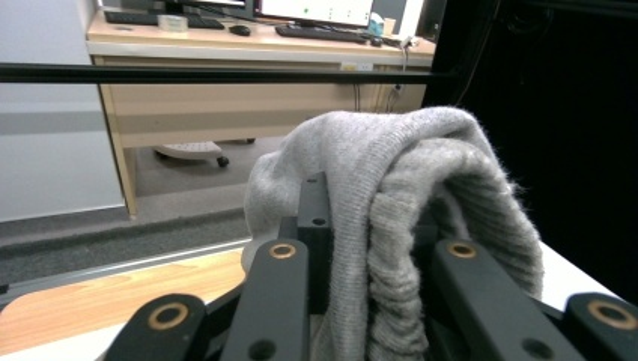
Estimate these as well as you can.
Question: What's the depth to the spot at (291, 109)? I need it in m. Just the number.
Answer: 1.49

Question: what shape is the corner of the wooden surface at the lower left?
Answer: The corner is rounded.

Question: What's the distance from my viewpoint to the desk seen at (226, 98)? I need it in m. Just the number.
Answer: 1.34

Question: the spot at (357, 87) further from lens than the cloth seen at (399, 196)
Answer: yes

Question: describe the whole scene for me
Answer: A black gripper is holding a bunched-up grey knit fabric item above a white and wood-coloured surface. Behind it is a light wood desk with monitors, keyboards and a mouse on it. The floor is grey and there's a dark area on the right.

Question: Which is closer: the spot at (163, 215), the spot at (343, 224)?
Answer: spot at (343, 224)

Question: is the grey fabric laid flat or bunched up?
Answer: bunched up and draped over the gripper

